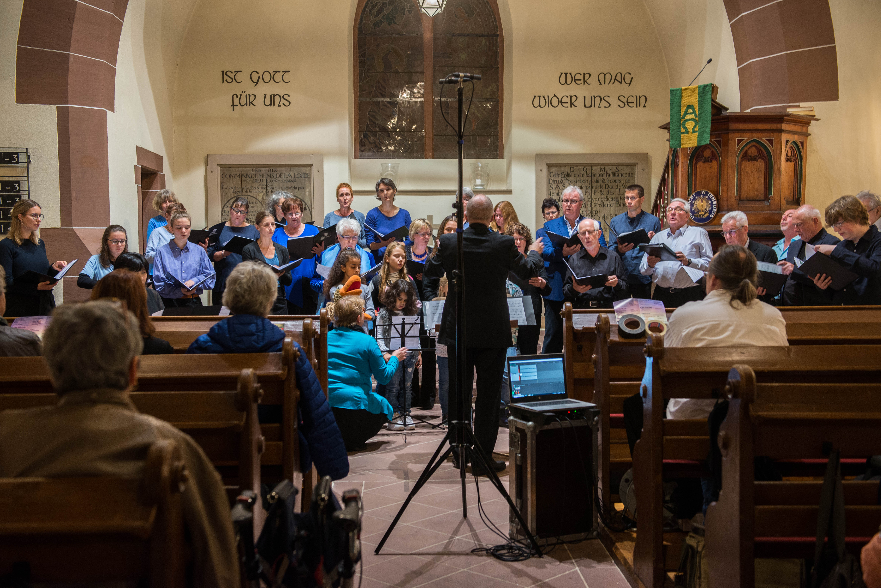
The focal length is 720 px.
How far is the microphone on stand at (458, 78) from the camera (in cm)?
338.1
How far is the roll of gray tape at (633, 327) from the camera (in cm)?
344.9
